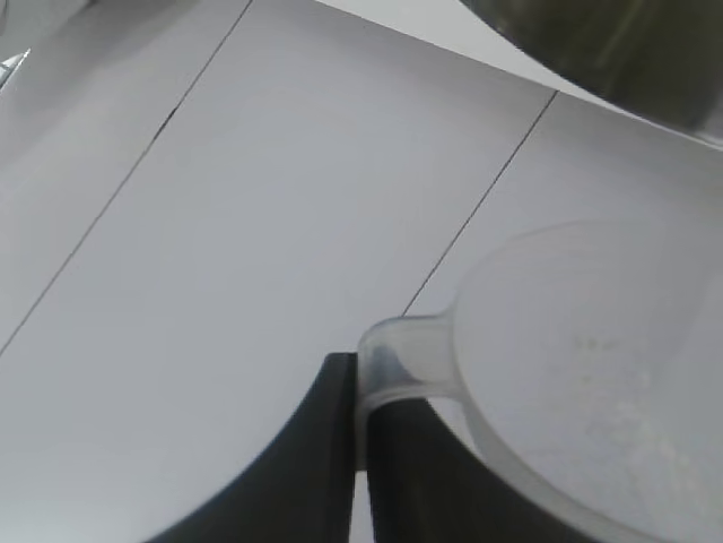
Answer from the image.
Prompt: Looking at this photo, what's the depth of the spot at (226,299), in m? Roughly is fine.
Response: 0.56

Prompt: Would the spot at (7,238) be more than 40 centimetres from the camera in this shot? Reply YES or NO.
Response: YES

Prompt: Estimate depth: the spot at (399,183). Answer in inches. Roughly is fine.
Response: 21

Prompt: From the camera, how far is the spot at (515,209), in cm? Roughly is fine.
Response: 49

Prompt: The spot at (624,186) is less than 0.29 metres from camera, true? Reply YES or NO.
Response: NO

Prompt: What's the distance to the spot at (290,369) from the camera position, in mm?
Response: 525

